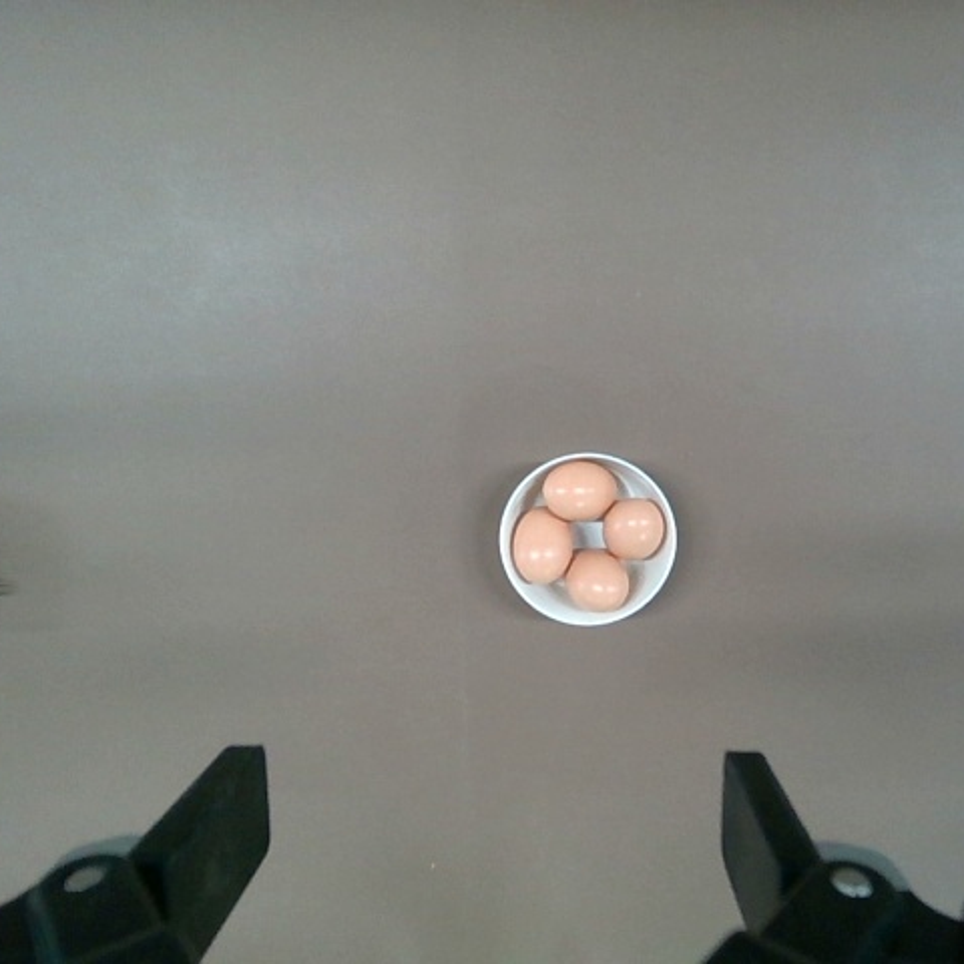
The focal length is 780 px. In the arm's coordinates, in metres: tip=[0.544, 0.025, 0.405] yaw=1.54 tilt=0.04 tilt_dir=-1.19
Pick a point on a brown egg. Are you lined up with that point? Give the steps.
Brown egg: pixel (577, 487)
Spot straight below the gripper: (553, 502)
Error right in the picture ≈ 0.017 m
Error up in the picture ≈ 0.012 m
Picture right, in the arm's axes = (cos(yaw), sin(yaw)) = (cos(1.54), sin(1.54)) = (0.031, 1.000)
Picture up, in the arm's axes = (-sin(yaw), cos(yaw)) = (-1.000, 0.031)
Move = error right · picture right + error up · picture up = 0.017 · (0.031, 1.000) + 0.012 · (-1.000, 0.031) = (-0.011, 0.017) m
New position = tip + move = (0.544, 0.025) + (-0.011, 0.017) = (0.533, 0.042) m
Distance to move = √((-0.011)² + 0.017²) = 0.02025 m
Lined up (within 0.02 m)? 0.02025 ≥ 0.02, so no
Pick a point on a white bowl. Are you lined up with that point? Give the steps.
White bowl: pixel (649, 573)
Spot straight below the gripper: (553, 502)
Error right in the picture ≈ 0.066 m
Error up in the picture ≈ -0.052 m
Picture right, in the arm's axes = (cos(yaw), sin(yaw)) = (cos(1.54), sin(1.54)) = (0.031, 1.000)
Picture up, in the arm's axes = (-sin(yaw), cos(yaw)) = (-1.000, 0.031)
Move = error right · picture right + error up · picture up = 0.066 · (0.031, 1.000) + (-0.052) · (-1.000, 0.031) = (0.054, 0.064) m
New position = tip + move = (0.544, 0.025) + (0.054, 0.064) = (0.598, 0.089) m
Distance to move = √(0.054² + 0.064²) = 0.084 m
Lined up (within 0.02 m)? 0.084 ≥ 0.02, so no
